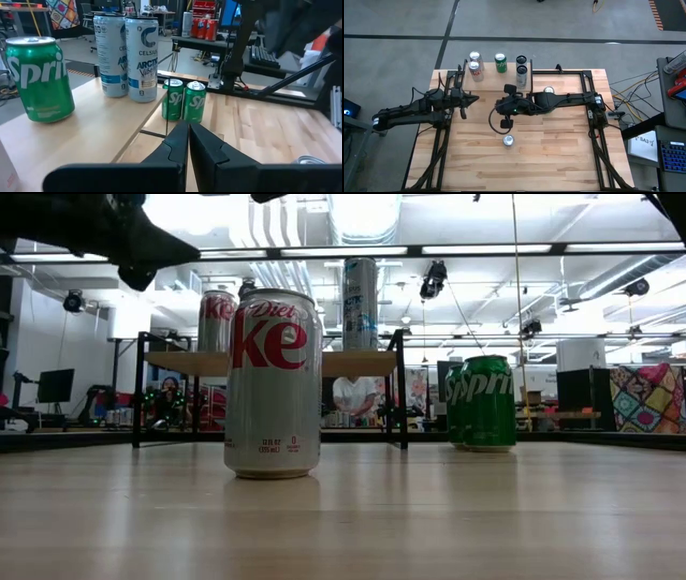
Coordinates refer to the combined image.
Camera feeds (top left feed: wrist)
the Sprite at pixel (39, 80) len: 12.5 centimetres
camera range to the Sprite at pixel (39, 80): 23.0 centimetres
